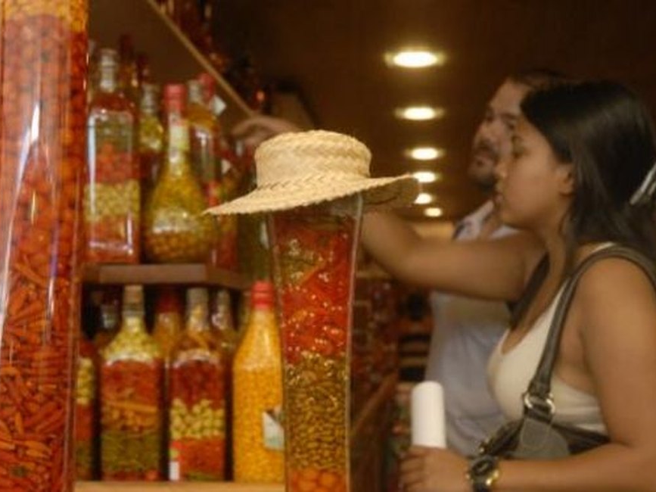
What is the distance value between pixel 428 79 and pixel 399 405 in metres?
2.49

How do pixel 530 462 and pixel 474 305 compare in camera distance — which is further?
pixel 474 305

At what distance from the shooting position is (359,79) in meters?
5.47

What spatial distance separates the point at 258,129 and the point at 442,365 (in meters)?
1.02

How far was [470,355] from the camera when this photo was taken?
286 cm

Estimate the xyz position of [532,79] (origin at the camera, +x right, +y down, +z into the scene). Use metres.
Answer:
(0.49, -0.39, 2.70)

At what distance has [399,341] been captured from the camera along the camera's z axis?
310 inches

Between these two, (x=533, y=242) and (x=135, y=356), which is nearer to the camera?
(x=135, y=356)

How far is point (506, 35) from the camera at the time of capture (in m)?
4.69

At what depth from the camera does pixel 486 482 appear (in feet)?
5.30

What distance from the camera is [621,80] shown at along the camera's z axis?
5.38 m

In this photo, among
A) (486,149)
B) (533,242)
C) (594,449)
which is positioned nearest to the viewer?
(594,449)

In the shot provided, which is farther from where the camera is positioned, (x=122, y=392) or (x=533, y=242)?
(x=533, y=242)

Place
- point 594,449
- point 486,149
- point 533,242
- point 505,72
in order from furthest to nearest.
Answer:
point 505,72 → point 486,149 → point 533,242 → point 594,449

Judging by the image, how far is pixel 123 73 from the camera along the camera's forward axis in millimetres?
1935

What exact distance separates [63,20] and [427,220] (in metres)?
11.4

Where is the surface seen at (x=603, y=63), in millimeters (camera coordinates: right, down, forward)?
(1236, -817, 5098)

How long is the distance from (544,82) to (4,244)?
1986 mm

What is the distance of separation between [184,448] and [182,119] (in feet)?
1.76

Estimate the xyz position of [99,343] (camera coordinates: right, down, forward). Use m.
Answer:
(-0.36, 0.16, 1.80)

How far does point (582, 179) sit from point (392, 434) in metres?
2.67

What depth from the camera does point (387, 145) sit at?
7330 millimetres

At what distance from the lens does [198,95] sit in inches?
78.4
